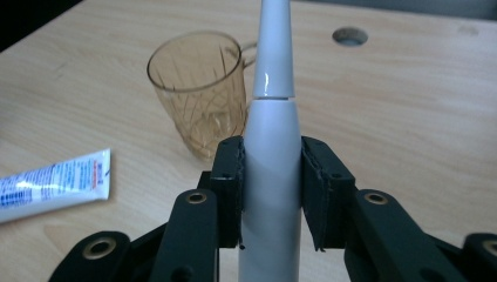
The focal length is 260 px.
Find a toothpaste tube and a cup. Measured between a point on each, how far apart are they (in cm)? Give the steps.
Toothpaste tube: pixel (69, 183), depth: about 24.1 cm
Cup: pixel (197, 64), depth: about 24.1 cm
Gap across the image: about 16.7 cm
Depth gap = 24.1 - 24.1 = 0.0 cm
Straight-line distance = sqrt(gap across the image^2 + depth gap^2) = sqrt(16.7^2 + 0.0^2) = 16.7 cm
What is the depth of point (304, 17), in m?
0.40
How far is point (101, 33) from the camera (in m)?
0.45
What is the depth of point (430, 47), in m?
0.33
